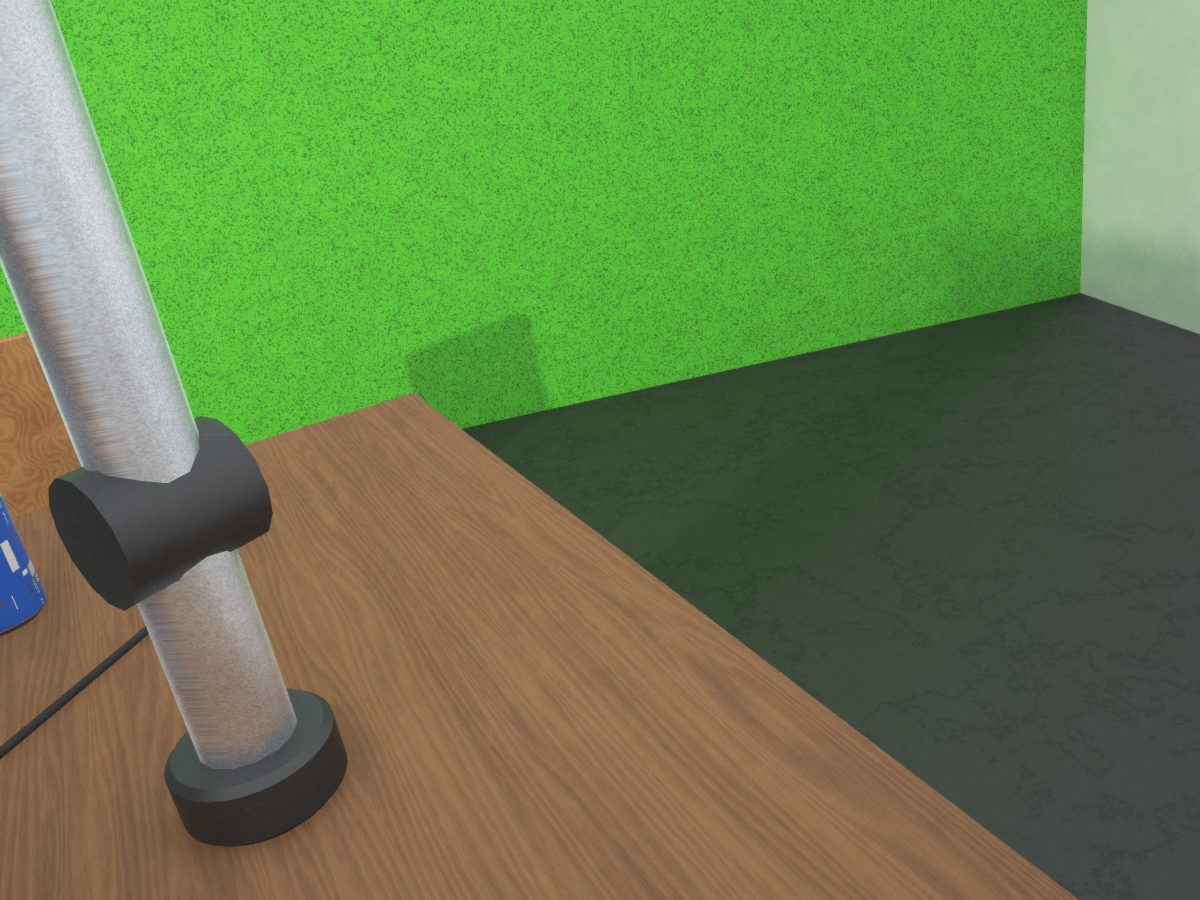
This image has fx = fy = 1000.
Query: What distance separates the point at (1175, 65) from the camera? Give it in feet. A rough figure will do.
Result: 9 ft.
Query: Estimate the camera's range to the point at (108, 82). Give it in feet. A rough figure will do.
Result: 9 ft.
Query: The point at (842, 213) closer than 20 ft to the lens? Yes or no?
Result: Yes.
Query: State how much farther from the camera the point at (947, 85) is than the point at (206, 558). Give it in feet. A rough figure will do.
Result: 9 ft.
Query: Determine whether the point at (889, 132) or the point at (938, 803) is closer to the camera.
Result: The point at (938, 803).
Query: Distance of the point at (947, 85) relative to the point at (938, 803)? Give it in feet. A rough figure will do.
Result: 10 ft.
